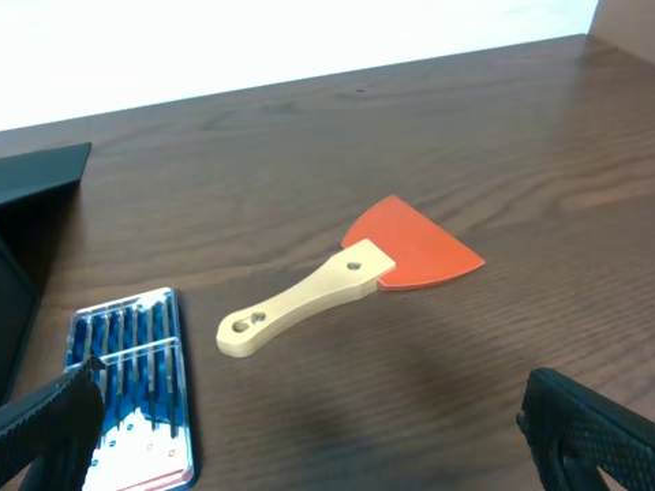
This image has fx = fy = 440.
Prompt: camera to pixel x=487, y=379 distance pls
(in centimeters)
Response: 25.7 cm.

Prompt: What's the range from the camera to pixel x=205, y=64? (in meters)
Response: It's 0.545 m away.

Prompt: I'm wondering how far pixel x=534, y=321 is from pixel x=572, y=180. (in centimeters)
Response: Around 17.1 cm, point to point.

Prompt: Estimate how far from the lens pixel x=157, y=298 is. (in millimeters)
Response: Looks like 312 mm.

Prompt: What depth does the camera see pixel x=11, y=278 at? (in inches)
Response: Estimated at 11.9 in.

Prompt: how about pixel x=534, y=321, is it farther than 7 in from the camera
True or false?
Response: True.

